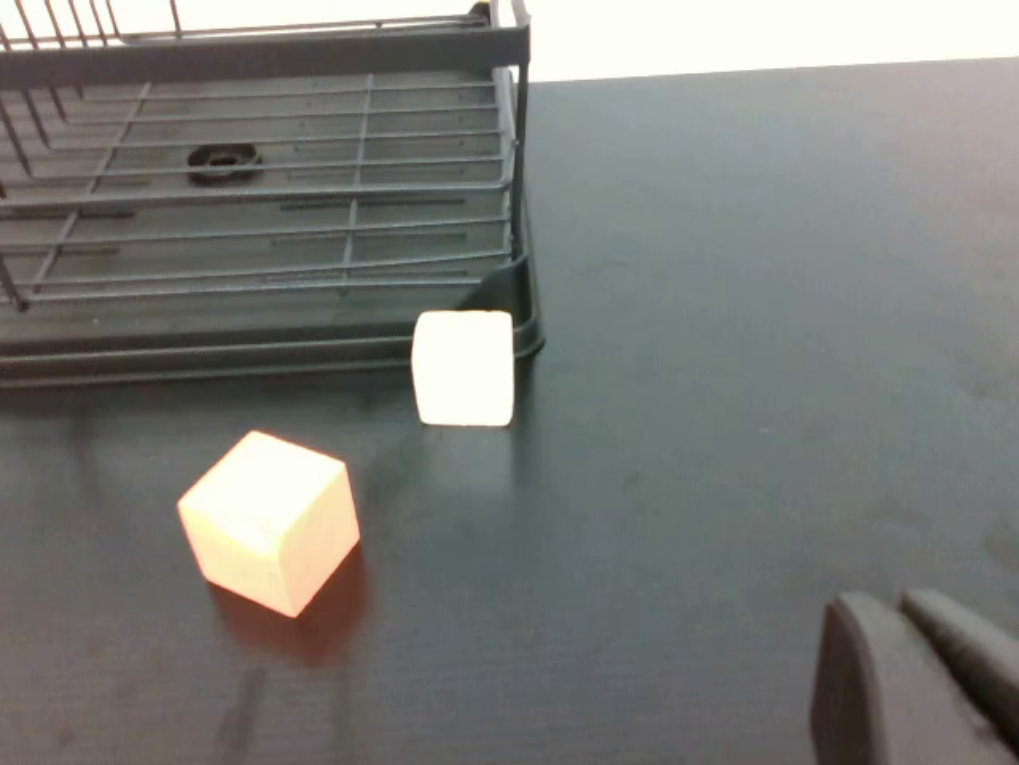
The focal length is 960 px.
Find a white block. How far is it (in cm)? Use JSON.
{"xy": [462, 357], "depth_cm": 37.0}
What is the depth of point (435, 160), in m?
0.533
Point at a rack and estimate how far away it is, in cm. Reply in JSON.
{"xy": [242, 200], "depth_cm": 48.7}
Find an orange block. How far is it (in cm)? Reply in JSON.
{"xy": [271, 518], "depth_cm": 29.8}
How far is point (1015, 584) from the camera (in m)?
0.329
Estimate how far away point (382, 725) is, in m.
0.288
